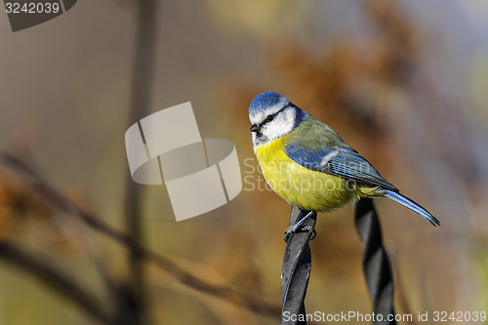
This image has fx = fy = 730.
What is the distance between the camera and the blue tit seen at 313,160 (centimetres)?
40 centimetres
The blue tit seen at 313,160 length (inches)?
5 inches
